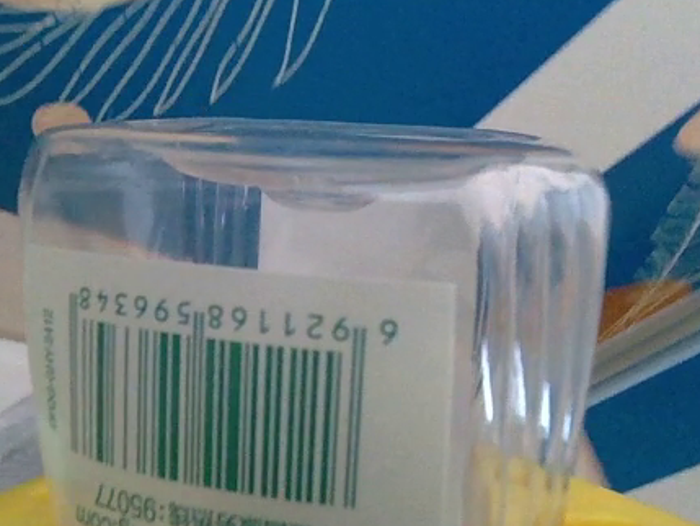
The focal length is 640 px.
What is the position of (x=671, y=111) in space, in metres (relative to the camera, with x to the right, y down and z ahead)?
(0.219, -0.103, 0.459)

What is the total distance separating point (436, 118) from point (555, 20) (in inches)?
3.47

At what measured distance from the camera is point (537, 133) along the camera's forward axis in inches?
17.68

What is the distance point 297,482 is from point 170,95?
34.6 centimetres

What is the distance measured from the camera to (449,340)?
0.050m

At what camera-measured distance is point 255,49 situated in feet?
1.149

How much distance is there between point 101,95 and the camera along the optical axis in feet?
1.153

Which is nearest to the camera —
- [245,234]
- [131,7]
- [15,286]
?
[245,234]

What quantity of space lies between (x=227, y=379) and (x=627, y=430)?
75.7 centimetres

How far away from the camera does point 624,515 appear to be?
73 mm

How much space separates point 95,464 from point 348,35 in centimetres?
33.4

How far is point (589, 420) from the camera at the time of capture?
0.756m

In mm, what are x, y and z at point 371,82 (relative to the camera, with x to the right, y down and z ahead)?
(12, -108, 386)

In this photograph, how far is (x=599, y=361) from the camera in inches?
29.31

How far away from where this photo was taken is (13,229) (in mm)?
420

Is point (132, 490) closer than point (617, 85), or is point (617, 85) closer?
point (132, 490)

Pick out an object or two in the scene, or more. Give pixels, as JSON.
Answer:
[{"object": "clear plastic bottle", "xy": [301, 353]}]

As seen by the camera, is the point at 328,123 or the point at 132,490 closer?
the point at 132,490
